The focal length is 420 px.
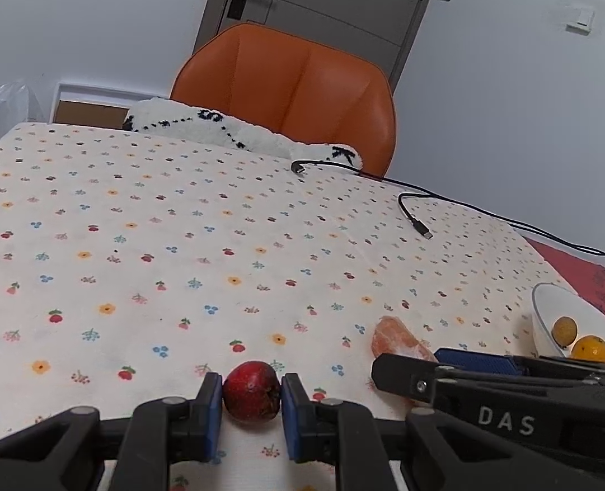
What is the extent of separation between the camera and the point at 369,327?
253 mm

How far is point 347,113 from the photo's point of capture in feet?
2.884

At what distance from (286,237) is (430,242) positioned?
0.619 ft

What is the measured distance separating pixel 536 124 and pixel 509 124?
112 mm

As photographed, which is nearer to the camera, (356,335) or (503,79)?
(356,335)

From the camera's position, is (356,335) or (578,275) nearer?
(356,335)

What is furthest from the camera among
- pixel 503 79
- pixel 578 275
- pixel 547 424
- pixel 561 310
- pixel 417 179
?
pixel 417 179

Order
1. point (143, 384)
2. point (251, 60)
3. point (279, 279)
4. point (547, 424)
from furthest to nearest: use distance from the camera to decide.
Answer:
point (251, 60), point (279, 279), point (143, 384), point (547, 424)

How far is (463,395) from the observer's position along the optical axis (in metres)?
0.135

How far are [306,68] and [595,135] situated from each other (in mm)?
804

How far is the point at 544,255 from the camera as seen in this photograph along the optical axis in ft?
2.010

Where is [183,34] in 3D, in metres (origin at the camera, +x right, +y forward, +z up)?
(-0.431, 1.417, 0.825)

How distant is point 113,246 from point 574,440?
0.246 m

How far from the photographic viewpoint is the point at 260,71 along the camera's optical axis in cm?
86.3

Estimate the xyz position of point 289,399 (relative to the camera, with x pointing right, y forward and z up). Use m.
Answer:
(-0.004, 0.127, -0.049)

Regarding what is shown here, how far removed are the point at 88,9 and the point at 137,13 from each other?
0.194 m

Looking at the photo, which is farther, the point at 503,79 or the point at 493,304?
the point at 503,79

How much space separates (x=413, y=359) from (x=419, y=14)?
187.9cm

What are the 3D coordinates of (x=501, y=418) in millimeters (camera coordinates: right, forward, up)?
(68, 118, -55)

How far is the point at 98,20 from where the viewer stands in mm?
1265

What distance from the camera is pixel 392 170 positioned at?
1755 millimetres

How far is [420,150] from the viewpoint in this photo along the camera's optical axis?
1.613 metres

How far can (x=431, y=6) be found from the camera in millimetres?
1574
